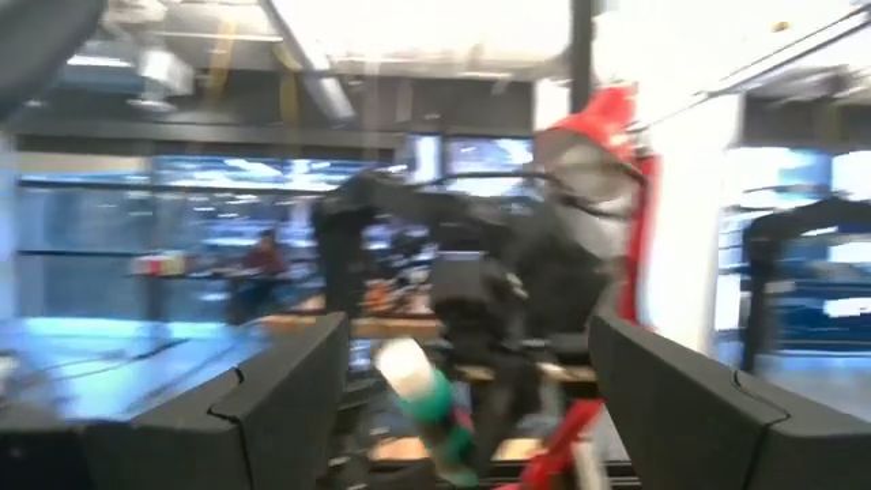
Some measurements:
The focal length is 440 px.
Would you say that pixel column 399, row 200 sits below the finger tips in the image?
no
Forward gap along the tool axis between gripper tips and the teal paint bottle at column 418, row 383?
approximately 13.2 centimeters
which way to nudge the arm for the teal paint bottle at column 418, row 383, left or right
left
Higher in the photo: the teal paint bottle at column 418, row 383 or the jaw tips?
the jaw tips
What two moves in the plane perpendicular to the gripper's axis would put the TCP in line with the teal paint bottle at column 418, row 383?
left 2.3 centimeters and down 11.6 centimeters
